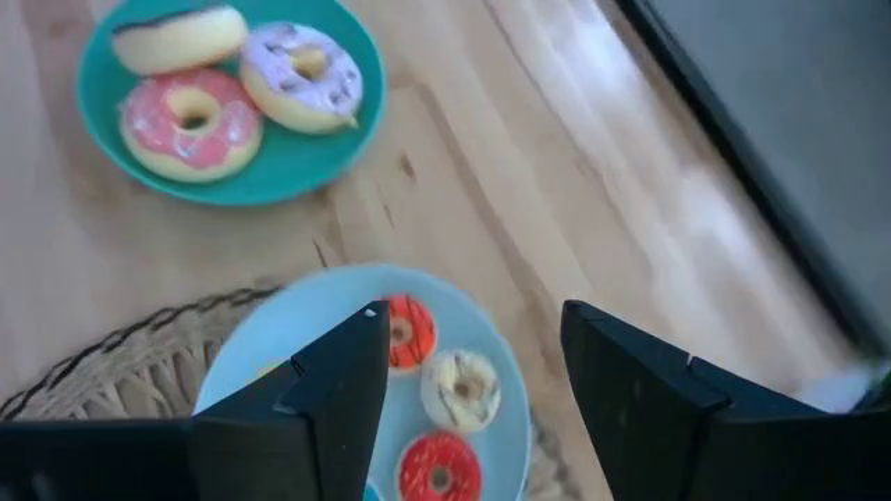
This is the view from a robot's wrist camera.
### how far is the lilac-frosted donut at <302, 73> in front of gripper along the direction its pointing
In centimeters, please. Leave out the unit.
23.7

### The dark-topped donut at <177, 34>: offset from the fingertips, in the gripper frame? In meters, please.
left: 0.177, up: 0.083, forward: 0.211

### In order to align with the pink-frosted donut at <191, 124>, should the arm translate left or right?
left

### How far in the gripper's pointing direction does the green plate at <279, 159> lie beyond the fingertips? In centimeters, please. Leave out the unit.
22.4

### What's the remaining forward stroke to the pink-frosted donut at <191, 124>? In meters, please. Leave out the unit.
0.210

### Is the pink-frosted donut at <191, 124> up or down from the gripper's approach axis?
up

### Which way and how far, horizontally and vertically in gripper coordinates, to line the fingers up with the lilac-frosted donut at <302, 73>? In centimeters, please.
left: 10.8, up: 6.0

